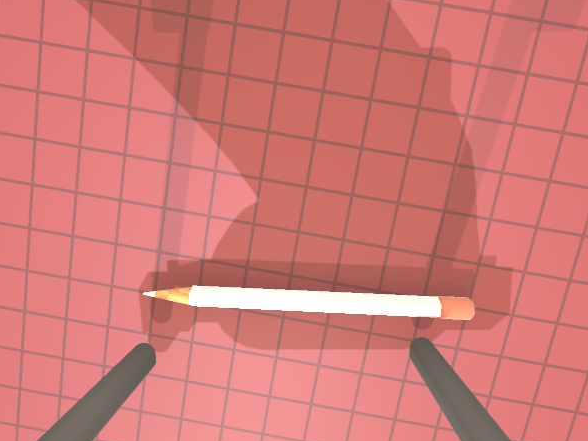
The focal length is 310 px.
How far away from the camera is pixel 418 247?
0.117 m

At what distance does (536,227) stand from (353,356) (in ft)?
0.281

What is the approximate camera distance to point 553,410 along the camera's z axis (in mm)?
122

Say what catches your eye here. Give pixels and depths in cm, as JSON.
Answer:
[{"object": "pencil", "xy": [321, 301], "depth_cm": 11.3}]

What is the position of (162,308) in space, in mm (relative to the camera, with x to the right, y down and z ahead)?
(-53, 36, 126)

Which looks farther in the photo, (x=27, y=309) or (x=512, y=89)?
(x=27, y=309)

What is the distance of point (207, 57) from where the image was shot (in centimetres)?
11.3

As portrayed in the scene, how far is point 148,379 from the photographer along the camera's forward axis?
130 mm

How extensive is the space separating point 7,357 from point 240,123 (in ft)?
0.456

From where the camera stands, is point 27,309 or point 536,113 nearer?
point 536,113

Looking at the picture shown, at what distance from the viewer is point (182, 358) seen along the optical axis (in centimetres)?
12.8

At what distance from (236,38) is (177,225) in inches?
2.86

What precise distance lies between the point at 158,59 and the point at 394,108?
0.289ft

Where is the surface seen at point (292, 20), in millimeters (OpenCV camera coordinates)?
(0, -71, 109)

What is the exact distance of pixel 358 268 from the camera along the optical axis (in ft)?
0.390

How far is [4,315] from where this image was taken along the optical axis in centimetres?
13.0

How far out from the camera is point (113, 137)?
118mm
